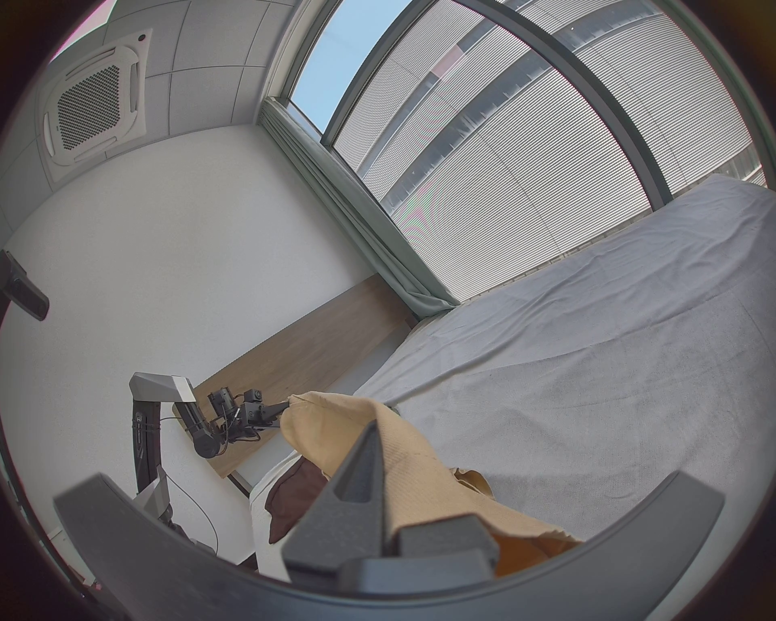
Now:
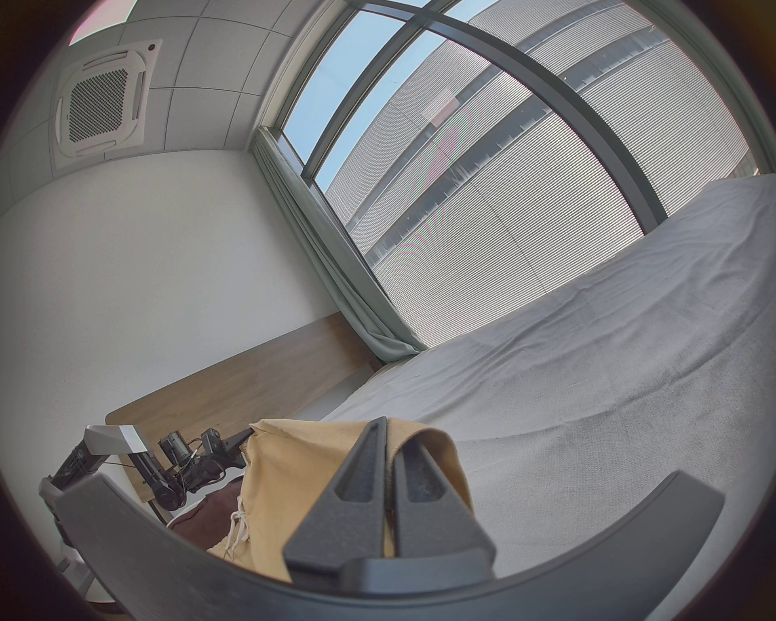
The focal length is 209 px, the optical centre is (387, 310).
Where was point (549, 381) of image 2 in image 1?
[576, 323]
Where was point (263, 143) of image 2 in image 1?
[273, 113]
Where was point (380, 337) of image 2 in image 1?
[417, 295]
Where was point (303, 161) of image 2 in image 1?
[320, 129]
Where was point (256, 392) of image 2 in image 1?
[316, 354]
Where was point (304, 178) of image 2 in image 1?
[325, 146]
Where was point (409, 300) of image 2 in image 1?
[442, 260]
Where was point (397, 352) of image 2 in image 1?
[434, 308]
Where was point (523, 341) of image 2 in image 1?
[552, 296]
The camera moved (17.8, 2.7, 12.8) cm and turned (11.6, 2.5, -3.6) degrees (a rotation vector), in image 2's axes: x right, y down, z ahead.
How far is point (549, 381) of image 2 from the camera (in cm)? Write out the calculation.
In image 1: (576, 323)
Lens distortion: too large to triangulate
Depth ≈ 28.0 cm
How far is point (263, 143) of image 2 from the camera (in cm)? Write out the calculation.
In image 1: (273, 113)
Lens distortion: too large to triangulate
Depth ≈ 142.8 cm
